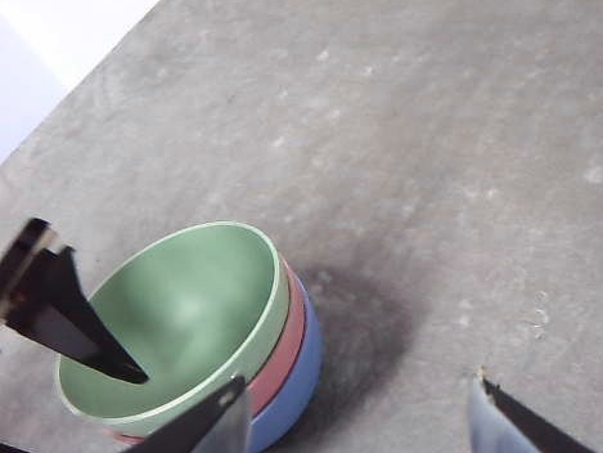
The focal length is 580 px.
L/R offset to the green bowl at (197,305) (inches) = left 4.7
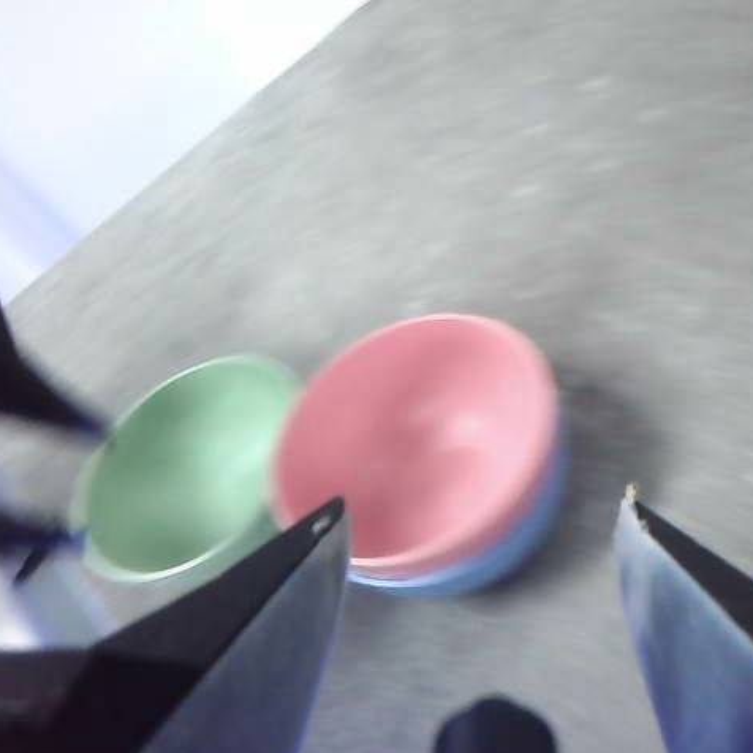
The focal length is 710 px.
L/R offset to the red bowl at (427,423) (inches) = left 1.3
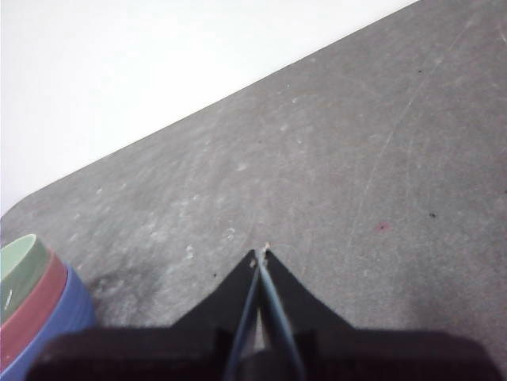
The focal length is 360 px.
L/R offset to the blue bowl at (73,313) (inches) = left 6.3
